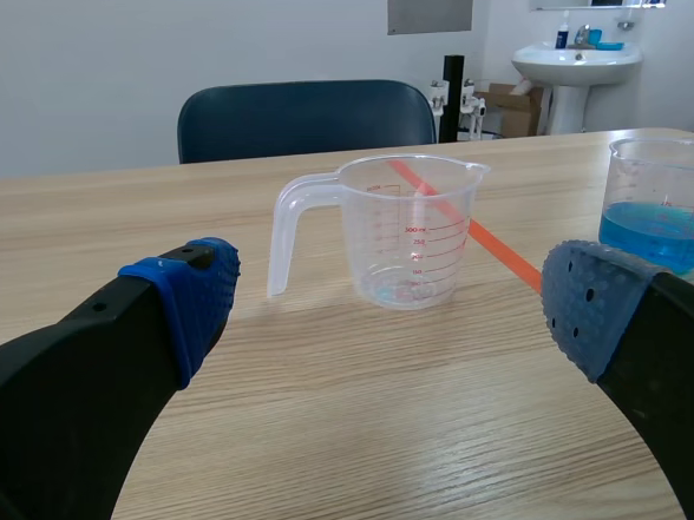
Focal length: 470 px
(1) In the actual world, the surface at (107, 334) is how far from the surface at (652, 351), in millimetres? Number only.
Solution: 99
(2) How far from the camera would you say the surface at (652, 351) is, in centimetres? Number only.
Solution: 8.7
